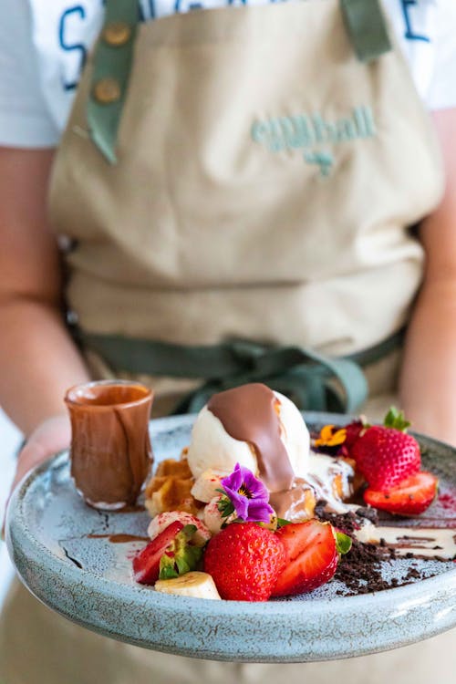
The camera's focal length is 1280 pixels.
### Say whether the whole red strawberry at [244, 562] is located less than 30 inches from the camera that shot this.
yes

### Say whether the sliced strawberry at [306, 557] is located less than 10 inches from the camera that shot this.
no

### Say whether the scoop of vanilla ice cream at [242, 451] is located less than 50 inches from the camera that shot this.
yes

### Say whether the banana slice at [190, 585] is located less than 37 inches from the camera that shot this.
yes

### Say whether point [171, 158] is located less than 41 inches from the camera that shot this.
yes

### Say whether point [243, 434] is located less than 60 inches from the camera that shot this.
yes

